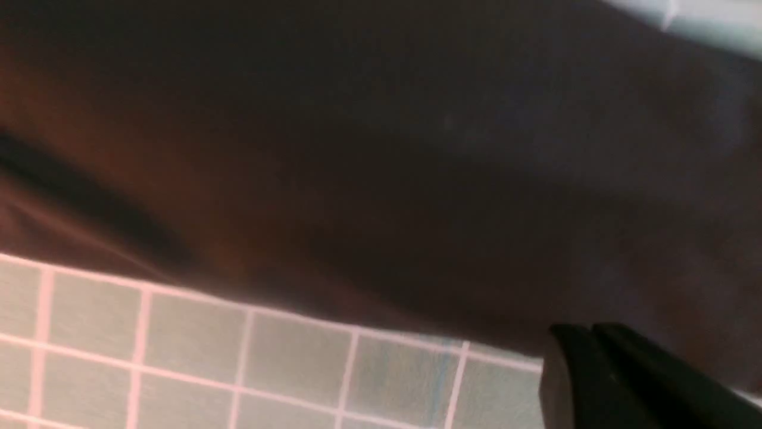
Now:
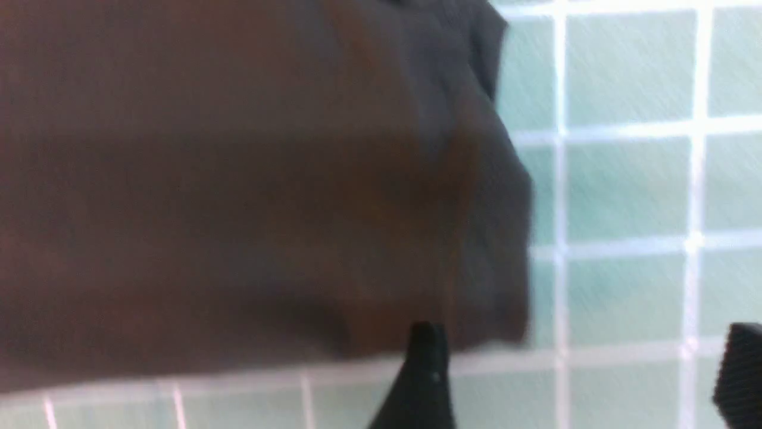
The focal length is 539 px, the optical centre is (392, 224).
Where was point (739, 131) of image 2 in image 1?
out of view
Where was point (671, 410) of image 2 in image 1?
out of view
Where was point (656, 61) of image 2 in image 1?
out of view
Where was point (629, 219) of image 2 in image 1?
out of view
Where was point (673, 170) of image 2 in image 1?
out of view
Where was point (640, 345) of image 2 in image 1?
out of view
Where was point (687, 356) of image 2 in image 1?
out of view
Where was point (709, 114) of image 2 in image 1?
out of view
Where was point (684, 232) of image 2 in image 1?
out of view
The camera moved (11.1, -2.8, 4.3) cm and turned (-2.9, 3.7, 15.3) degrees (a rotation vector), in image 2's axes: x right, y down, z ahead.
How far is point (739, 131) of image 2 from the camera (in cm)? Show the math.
In image 1: out of view, so can't triangulate
Estimated depth ≈ 19.4 cm
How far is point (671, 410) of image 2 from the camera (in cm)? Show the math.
In image 1: out of view, so can't triangulate
Estimated depth ≈ 22.4 cm
